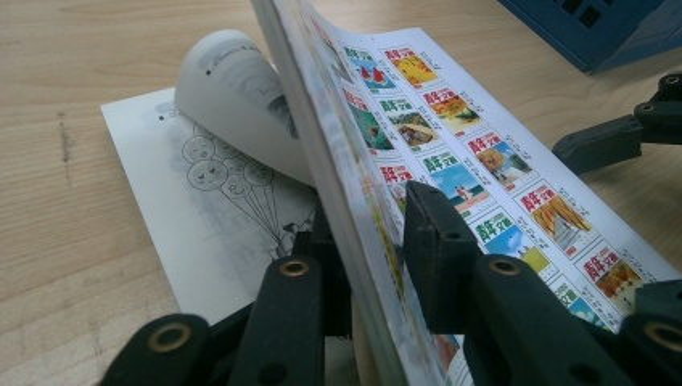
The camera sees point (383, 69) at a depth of 20.9 cm.
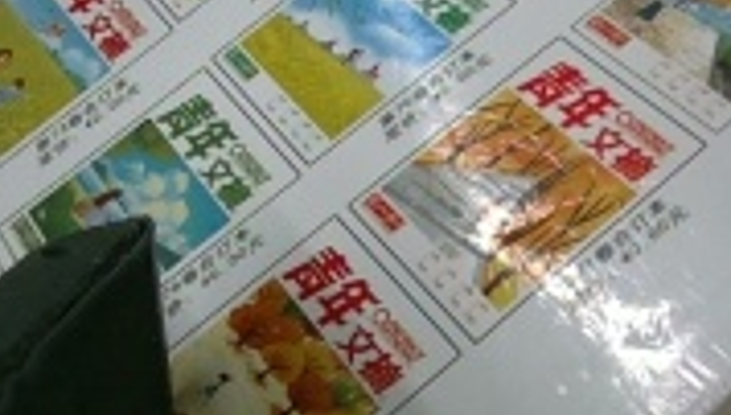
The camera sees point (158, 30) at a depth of 13.7 cm.
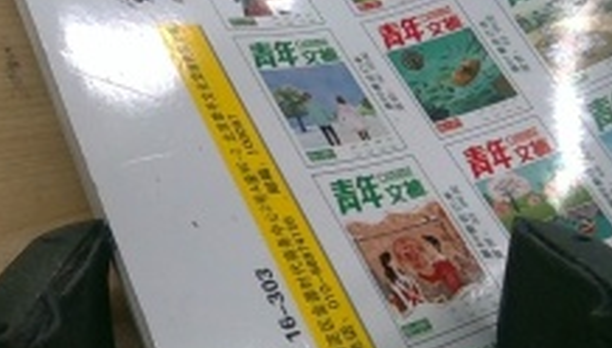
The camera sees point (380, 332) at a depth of 9.1 cm.
